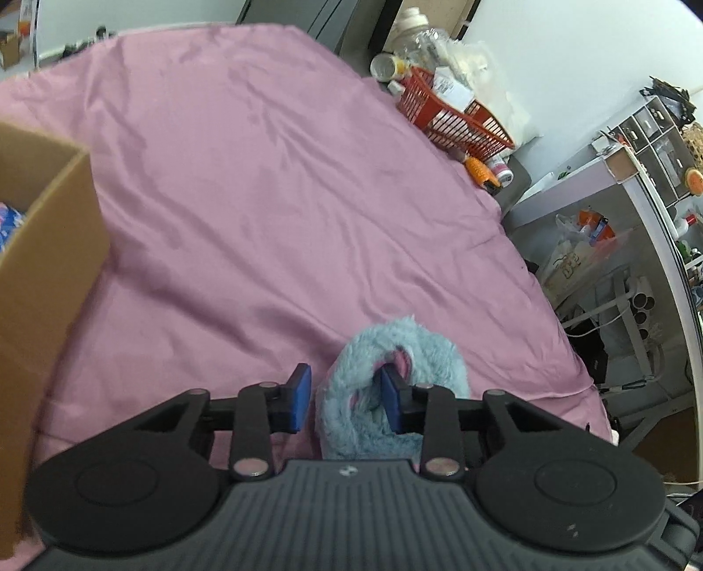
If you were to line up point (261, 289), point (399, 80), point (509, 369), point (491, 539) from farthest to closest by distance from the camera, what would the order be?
point (399, 80) > point (509, 369) > point (261, 289) > point (491, 539)

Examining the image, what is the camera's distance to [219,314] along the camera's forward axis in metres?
0.18

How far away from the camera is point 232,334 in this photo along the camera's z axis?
0.18 metres

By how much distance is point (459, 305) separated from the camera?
292mm

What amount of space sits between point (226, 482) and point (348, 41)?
667mm

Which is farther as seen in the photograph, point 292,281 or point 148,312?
point 292,281

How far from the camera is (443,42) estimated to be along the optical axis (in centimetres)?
49.4

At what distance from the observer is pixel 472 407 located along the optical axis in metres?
0.09

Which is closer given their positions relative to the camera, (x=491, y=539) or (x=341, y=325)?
(x=491, y=539)

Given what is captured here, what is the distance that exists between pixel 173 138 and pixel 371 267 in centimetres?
20.0

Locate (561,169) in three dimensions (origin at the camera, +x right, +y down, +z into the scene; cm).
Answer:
(54.0, -31.3, 65.1)

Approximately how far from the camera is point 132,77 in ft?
0.73

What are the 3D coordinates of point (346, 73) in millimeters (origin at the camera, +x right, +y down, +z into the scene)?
(-2, -318, 395)

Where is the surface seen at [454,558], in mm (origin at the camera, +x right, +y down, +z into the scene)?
(17, 41, 36)

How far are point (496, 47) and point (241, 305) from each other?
91.1cm

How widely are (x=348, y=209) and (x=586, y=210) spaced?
27.22 inches

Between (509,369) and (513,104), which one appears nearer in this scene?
(509,369)

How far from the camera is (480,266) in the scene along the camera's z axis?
336 millimetres

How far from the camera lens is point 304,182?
0.27m

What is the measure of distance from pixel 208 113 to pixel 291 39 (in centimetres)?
26.6

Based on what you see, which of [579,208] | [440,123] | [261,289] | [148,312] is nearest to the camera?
[148,312]

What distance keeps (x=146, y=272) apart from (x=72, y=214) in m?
0.07

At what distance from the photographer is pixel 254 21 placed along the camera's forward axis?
1.00 metres
